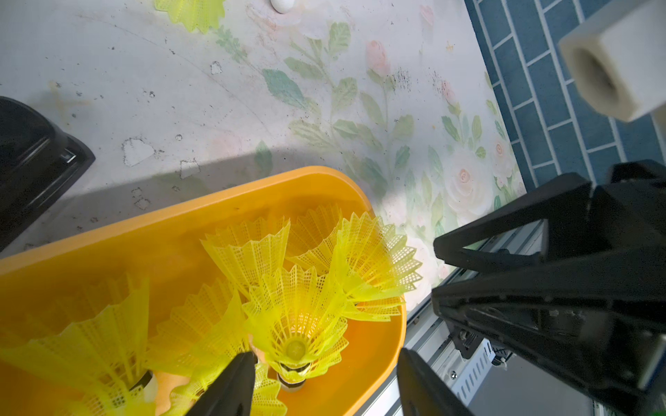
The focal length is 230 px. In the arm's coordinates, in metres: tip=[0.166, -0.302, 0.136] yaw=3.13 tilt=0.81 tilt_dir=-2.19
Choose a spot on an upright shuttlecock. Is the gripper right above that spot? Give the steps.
Upright shuttlecock: pixel (295, 346)
Going straight down, the gripper lands at: (275, 321)
Gap right in the picture ≈ 0.013 m
Gap up in the picture ≈ -0.016 m
Picture right, in the arm's axes = (cos(yaw), sin(yaw)) = (cos(3.13), sin(3.13)) = (-1.000, 0.012)
Picture up, in the arm's axes = (-sin(yaw), cos(yaw)) = (-0.012, -1.000)
Move = gap right * picture right + gap up * picture up = 0.013 * (-1.000, 0.012) + (-0.016) * (-0.012, -1.000) = (-0.013, 0.016) m
Target = tip + move = (0.166, -0.302) + (-0.013, 0.016) = (0.153, -0.286) m
Distance to move = sqrt((-0.013)^2 + 0.016^2) = 0.021 m
Lined up (within 0.02 m)? 0.021 >= 0.02, so no
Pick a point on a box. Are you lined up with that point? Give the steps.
Box: pixel (253, 190)
Going straight down, the gripper lands at: (275, 321)
Gap right in the picture ≈ -0.020 m
Gap up in the picture ≈ 0.077 m
Picture right, in the arm's axes = (cos(yaw), sin(yaw)) = (cos(3.13), sin(3.13)) = (-1.000, 0.012)
Picture up, in the arm's axes = (-sin(yaw), cos(yaw)) = (-0.012, -1.000)
Move = gap right * picture right + gap up * picture up = -0.020 * (-1.000, 0.012) + 0.077 * (-0.012, -1.000) = (0.019, -0.077) m
Target = tip + move = (0.166, -0.302) + (0.019, -0.077) = (0.185, -0.379) m
Distance to move = sqrt(0.019^2 + (-0.077)^2) = 0.079 m
Lined up (within 0.02 m)? 0.079 >= 0.02, so no
